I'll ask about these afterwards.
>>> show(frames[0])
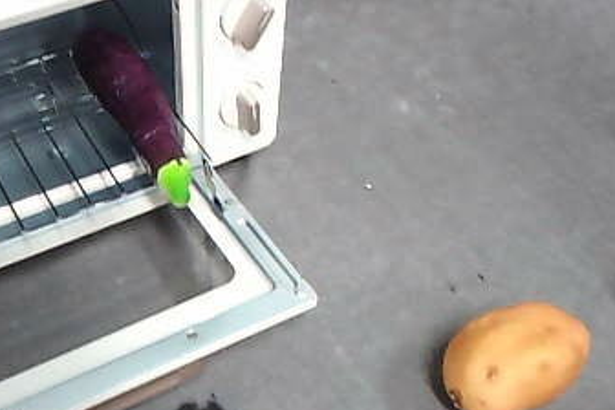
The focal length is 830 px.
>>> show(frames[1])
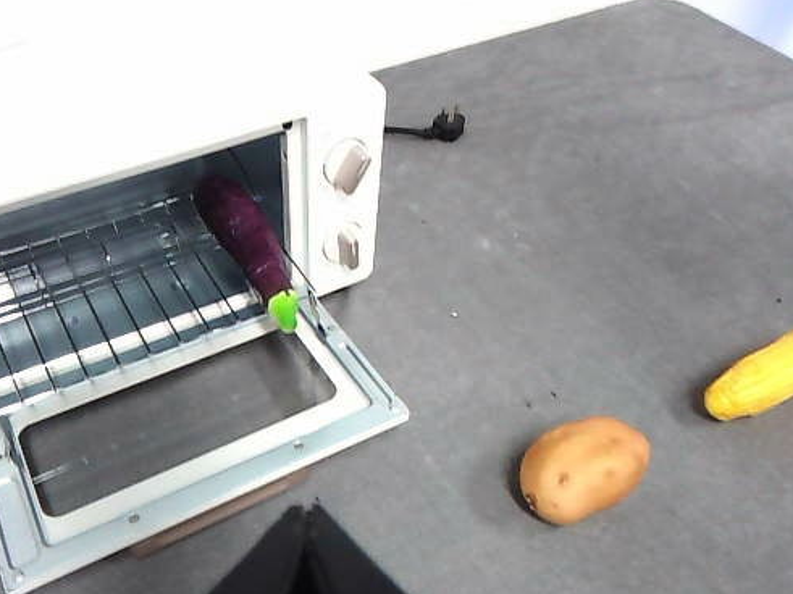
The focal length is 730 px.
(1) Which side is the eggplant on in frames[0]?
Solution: left
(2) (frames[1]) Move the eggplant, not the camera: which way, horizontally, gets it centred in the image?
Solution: right
